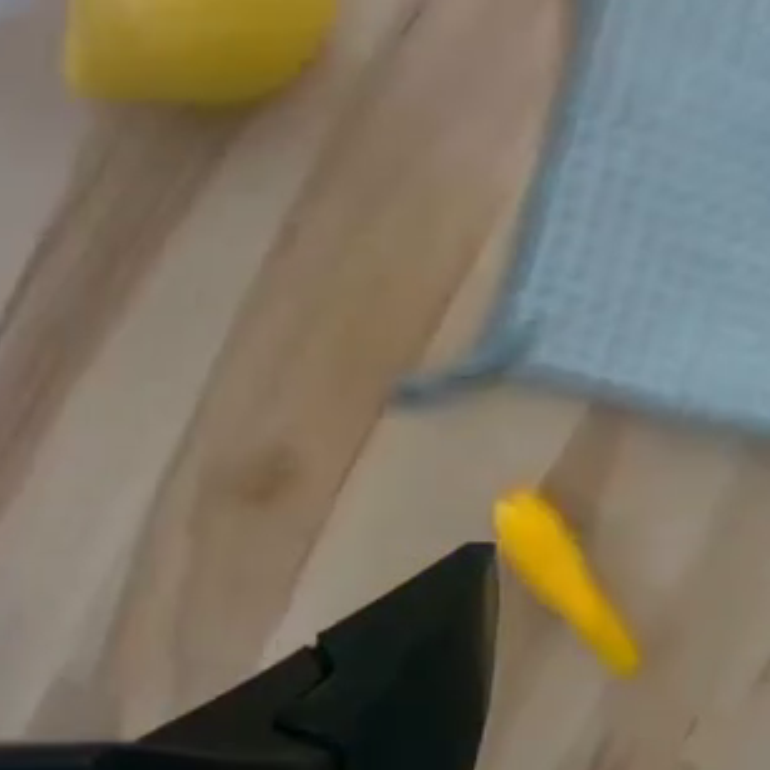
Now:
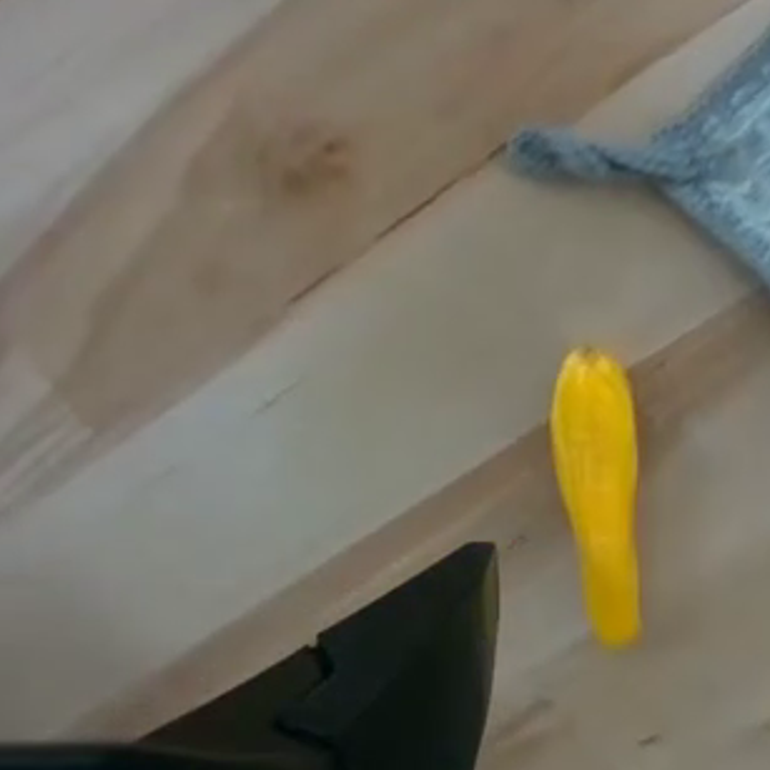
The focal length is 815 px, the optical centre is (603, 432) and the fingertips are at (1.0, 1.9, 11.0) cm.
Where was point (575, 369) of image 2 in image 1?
[504, 511]
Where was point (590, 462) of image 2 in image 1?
[544, 564]
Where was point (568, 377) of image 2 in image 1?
[502, 518]
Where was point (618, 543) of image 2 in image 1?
[592, 606]
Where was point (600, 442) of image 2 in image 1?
[544, 547]
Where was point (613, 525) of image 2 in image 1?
[583, 596]
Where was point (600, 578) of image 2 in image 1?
[594, 636]
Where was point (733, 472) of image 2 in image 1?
[645, 521]
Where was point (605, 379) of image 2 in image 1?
[526, 506]
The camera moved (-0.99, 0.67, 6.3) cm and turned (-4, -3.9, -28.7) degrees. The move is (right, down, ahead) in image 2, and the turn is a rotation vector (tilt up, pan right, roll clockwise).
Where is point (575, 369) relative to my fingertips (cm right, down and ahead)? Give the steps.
In image 1: (504, 511)
Lens distortion: small
Corrected for the turn = (504, 511) rotated by (4, 3.9, 28.7) degrees = (546, 413)
Disparity in y = 413 - 369 = 44 px
Pixels from centre = 413 - 432 = -19 px
Depth = (focal length × move down - pixels from centre × move ahead) / disparity = (815 × 0.67 - (-19) × 6.3) / 44 = (546.05 - (-119.7)) / 44 = 665.75 / 44 = 15.1 cm
Right of the camera = (x - centre x) × depth / focal length = (575 - 603) × 15.1 / 815 = -0.5 cm
Down from the camera = (y - centre y) × depth / focal length = (369 - 432) × 15.1 / 815 = -1.2 cm
Offset = (right, down, depth) - fingertips = (-0.5, -1.2, 15.1) - (1.0, 1.9, 11.0) = (-1.5, -3.1, 4.1) cm
If I closed now, would that point be between the fingertips? no
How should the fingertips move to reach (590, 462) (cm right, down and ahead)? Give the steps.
In image 1: (544, 564)
Lens distortion: small
Corrected for the turn = (544, 564) rotated by (4, 3.9, 28.7) degrees = (556, 478)
Disparity in x = 556 - 590 = -34 px
Pixels from centre = 556 - 603 = -47 px
Depth = (focal length × move right - pixels from centre × move ahead) / disparity = (815 × (-0.99) - (-47) × 6.3) / (-34) = (-806.85 - (-296.1)) / (-34) = -510.75 / (-34) = 15.0 cm
Right of the camera = (x - centre x) × depth / focal length = (590 - 603) × 15.0 / 815 = -0.2 cm
Down from the camera = (y - centre y) × depth / focal length = (462 - 432) × 15.0 / 815 = 0.6 cm
Offset = (right, down, depth) - fingertips = (-0.2, 0.6, 15.0) - (1.0, 1.9, 11.0) = (-1.2, -1.3, 4.0) cm
If I closed now, would that point be between the fingertips? no
